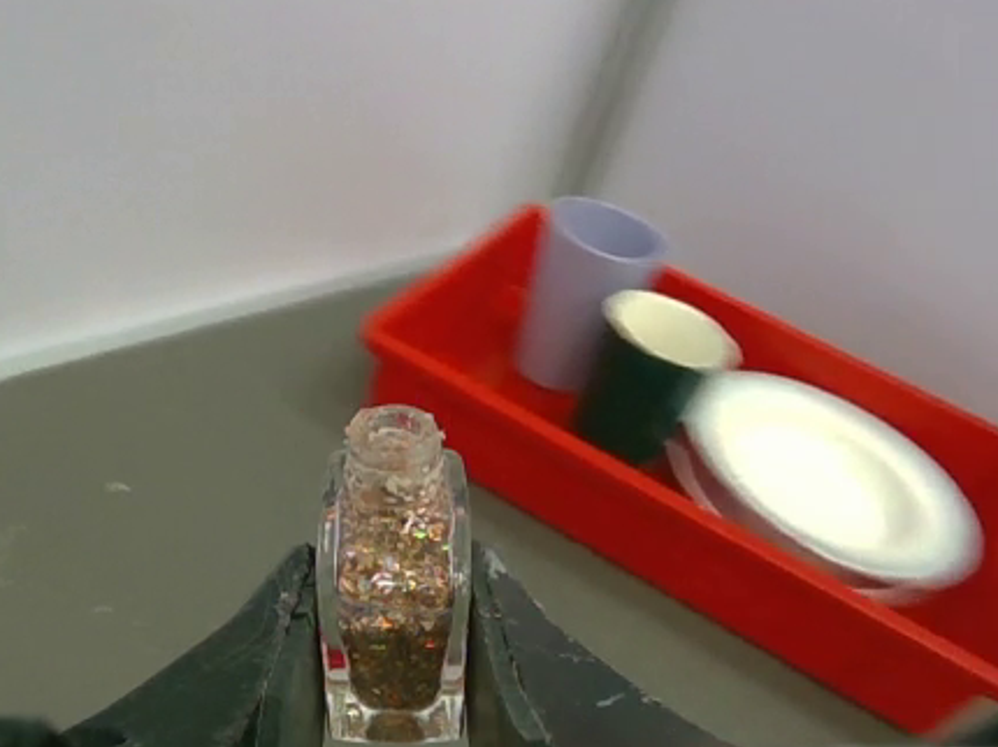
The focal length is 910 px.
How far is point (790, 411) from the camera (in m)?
0.70
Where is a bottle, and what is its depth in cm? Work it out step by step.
Position in the image: (395, 518)
Endpoints: (393, 407), (393, 741)
Size in the image = 741 - 407 = 334 px
Real size ≈ 4.8 cm
Depth = focal length * real size / size in the image = 910 * 4.8 / 334 = 13.1 cm
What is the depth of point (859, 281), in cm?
75.6
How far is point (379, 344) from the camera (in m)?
0.57
